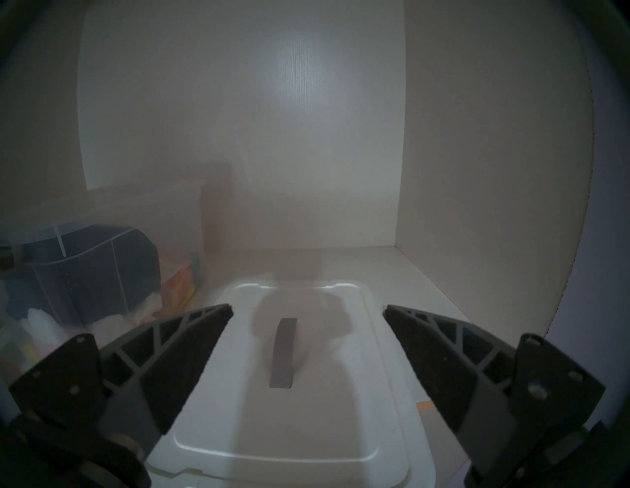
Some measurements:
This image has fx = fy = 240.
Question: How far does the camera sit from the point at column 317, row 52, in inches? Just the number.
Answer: 21.9

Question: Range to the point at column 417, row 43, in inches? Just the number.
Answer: 19.4

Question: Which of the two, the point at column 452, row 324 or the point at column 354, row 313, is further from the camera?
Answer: point at column 354, row 313

